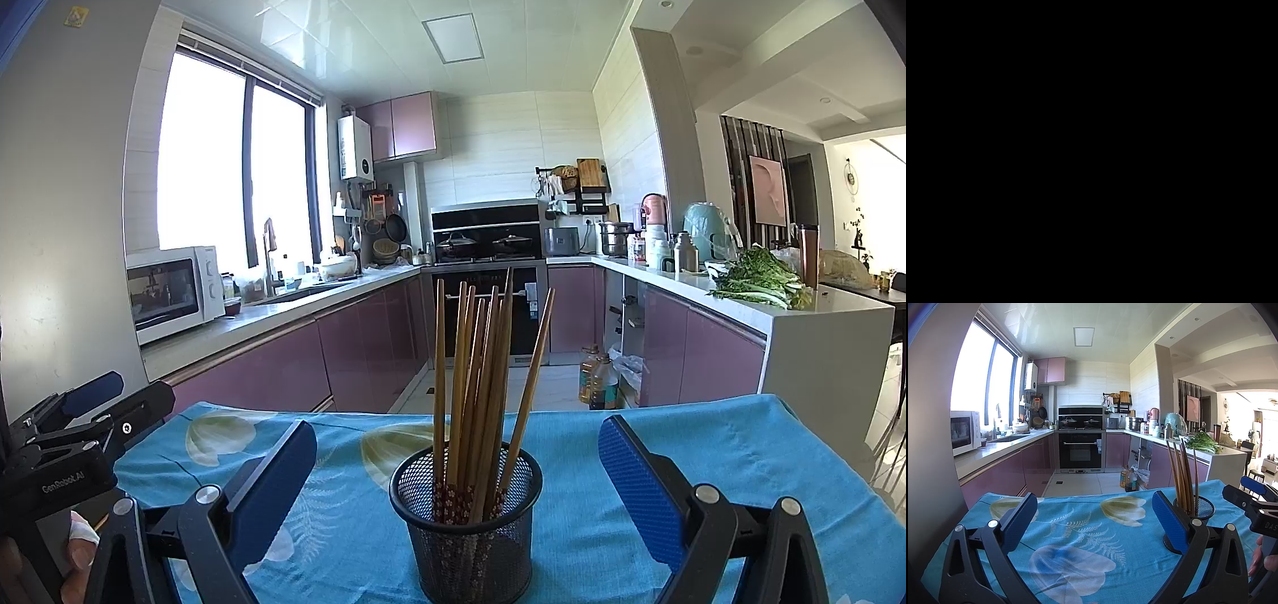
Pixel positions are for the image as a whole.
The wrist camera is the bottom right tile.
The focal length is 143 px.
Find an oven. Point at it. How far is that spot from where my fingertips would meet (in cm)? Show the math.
Where the fingertips would meet: at (1094, 489), depth ≈ 13.1 cm
Oven: at (1080, 451), depth ≈ 253.3 cm
Forward = object depth - fingertip depth = 253.3 - 13.1 = 240.2 cm
Right of the fingertips ≈ -24.6 cm
Down from the fingertips ≈ -5.2 cm
Total distance = √(forward² + right² + down²) = √(240.2² + (-24.6)² + (-5.2)²) = 241.5 cm
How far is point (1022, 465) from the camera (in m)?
1.082
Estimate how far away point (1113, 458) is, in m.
2.612
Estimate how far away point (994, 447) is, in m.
0.819
